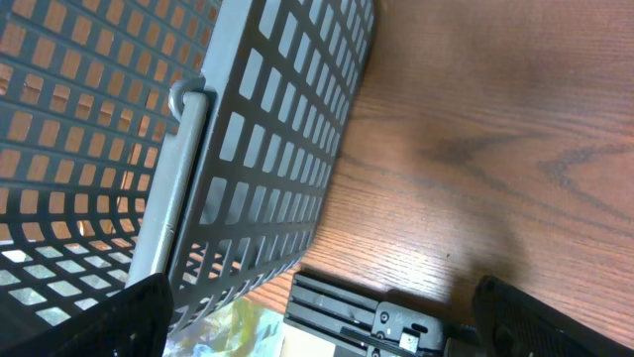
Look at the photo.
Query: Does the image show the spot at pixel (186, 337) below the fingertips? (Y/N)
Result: Y.
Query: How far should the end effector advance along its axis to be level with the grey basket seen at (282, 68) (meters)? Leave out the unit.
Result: 0.125
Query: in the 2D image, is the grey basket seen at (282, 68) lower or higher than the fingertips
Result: Higher.
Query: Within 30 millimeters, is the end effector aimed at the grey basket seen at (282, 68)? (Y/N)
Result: N.
